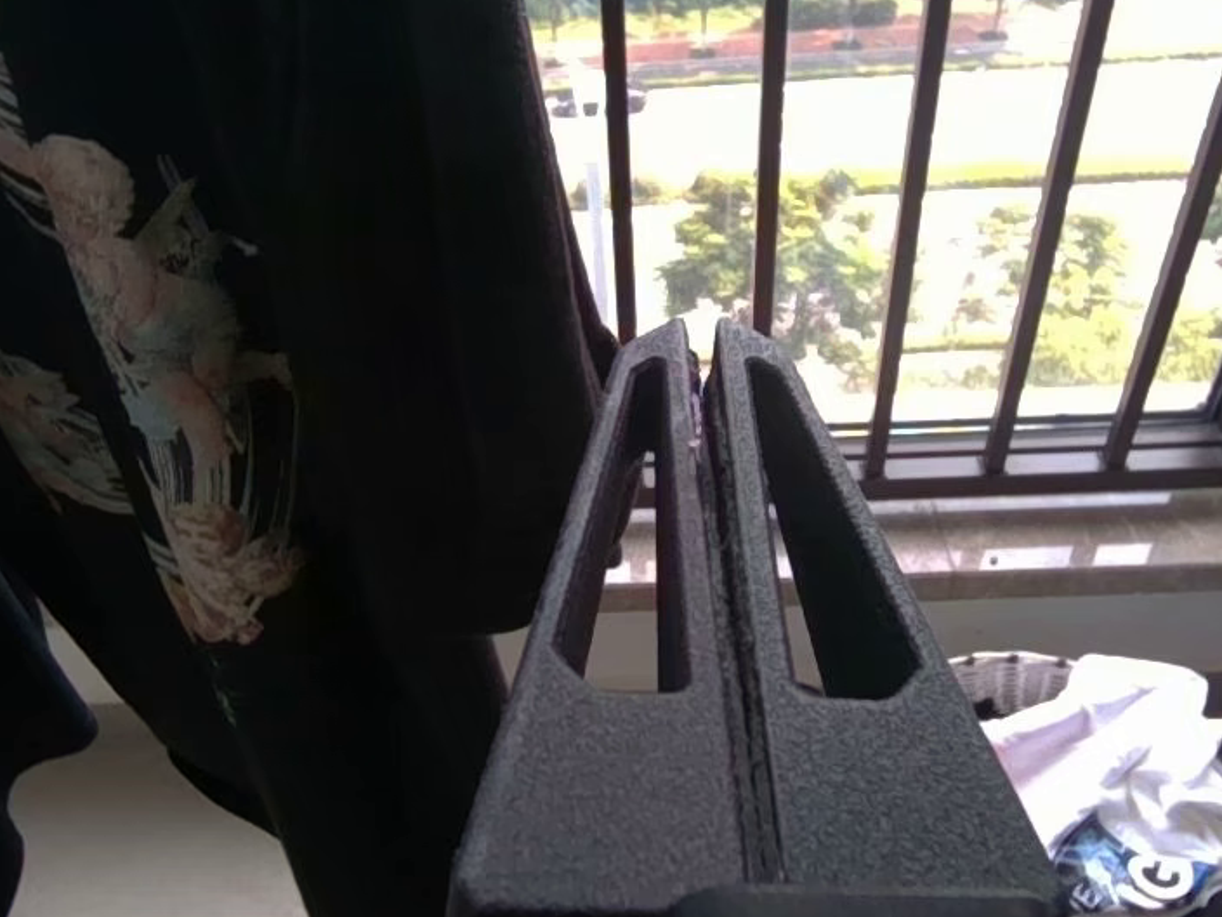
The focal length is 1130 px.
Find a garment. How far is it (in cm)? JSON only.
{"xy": [1110, 752], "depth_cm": 91.5}
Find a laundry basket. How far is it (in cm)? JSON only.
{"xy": [1009, 679], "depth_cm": 101.0}
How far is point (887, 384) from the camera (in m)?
1.110
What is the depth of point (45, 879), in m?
1.263
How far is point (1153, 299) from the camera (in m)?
1.065
